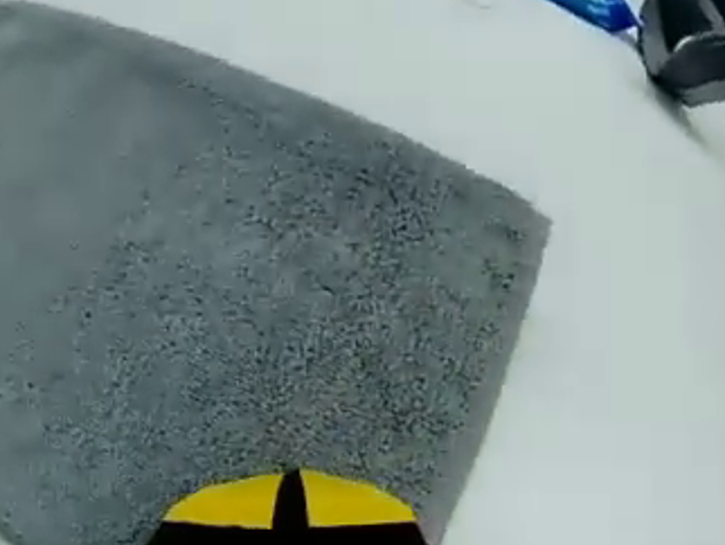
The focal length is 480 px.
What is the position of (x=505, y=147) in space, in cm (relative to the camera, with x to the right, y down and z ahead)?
(7.5, -6.2, 23.1)

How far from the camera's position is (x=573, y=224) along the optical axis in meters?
0.219

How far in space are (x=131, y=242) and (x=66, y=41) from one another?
121 millimetres

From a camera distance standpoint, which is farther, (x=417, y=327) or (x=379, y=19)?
(x=379, y=19)

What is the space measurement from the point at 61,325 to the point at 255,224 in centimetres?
6.5

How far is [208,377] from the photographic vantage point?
4.63 inches

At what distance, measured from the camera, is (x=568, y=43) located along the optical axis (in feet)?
1.140

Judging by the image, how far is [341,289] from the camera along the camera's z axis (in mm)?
139

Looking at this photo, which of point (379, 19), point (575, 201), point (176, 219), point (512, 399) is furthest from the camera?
point (379, 19)

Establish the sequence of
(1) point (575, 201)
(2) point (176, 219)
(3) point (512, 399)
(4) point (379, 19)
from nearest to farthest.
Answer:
1. (2) point (176, 219)
2. (3) point (512, 399)
3. (1) point (575, 201)
4. (4) point (379, 19)

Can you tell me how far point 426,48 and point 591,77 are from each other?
16.0cm

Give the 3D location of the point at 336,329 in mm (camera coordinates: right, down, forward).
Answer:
(-7, 16, 133)

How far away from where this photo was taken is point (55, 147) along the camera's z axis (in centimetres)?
13.9

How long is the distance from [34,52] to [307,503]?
21.1 cm

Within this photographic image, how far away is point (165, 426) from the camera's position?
109 mm

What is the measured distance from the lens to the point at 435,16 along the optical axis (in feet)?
0.948

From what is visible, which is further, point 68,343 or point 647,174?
point 647,174

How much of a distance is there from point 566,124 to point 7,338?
0.299 metres

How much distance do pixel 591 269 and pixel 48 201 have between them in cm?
22.5

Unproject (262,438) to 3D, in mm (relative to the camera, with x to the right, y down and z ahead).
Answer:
(-24, 42, 114)

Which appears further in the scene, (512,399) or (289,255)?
(512,399)

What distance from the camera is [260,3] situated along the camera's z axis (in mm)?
238

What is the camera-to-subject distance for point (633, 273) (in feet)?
0.720
